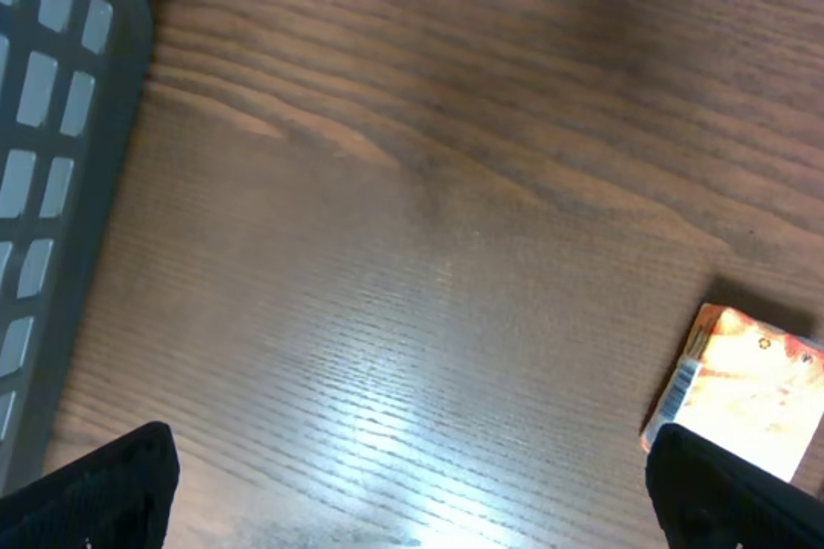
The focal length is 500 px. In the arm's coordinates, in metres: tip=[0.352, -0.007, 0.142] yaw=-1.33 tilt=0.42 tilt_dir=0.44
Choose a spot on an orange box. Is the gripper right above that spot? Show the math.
Orange box: at (751, 382)
Going straight down, the gripper lands at: (433, 330)
Error right in the picture ≈ 0.132 m
Error up in the picture ≈ -0.014 m
Picture right, in the arm's axes = (cos(yaw), sin(yaw)) = (cos(-1.33), sin(-1.33)) = (0.238, -0.971)
Picture up, in the arm's axes = (-sin(yaw), cos(yaw)) = (0.971, 0.238)
Move = error right × picture right + error up × picture up = 0.132 × (0.238, -0.971) + (-0.014) × (0.971, 0.238) = (0.018, -0.132) m
Goal = tip + move = (0.352, -0.007) + (0.018, -0.132) = (0.370, -0.139) m
Length of the move = √(0.018² + (-0.132)²) = 0.133 m
Lined up (within 0.02 m)? 0.133 ≥ 0.02, so no
